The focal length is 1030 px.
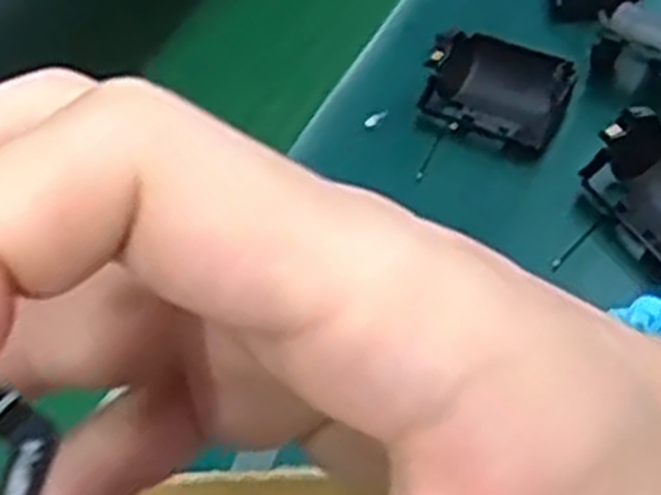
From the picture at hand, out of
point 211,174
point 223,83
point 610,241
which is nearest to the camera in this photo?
point 211,174

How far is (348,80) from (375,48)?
0.078 feet

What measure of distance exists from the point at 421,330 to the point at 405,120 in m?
0.424

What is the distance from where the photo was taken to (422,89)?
0.537m

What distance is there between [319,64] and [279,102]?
0.034 m

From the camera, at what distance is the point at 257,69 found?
0.648m

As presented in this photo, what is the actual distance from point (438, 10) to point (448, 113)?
0.359 feet

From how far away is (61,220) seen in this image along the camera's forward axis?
0.109 metres

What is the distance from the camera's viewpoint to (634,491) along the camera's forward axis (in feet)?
0.421

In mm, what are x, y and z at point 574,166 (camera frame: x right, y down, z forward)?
(119, -40, 493)

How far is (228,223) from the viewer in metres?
0.112

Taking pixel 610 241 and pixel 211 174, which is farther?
pixel 610 241

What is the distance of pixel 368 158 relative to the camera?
516mm

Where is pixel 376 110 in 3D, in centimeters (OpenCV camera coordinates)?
(2.5, -7.3, 54.2)

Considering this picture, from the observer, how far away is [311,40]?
0.640 metres

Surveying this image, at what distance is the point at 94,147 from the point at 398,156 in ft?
1.338

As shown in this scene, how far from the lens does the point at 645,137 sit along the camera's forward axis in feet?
1.538

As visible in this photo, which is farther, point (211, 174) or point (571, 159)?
point (571, 159)

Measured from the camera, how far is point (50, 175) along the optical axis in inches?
4.25

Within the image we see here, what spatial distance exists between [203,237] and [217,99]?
1.794 ft

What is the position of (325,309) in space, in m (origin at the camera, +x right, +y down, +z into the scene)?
(0.000, 0.007, 0.115)

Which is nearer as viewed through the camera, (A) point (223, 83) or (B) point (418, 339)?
(B) point (418, 339)

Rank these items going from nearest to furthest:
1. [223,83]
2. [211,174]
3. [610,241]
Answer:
1. [211,174]
2. [610,241]
3. [223,83]
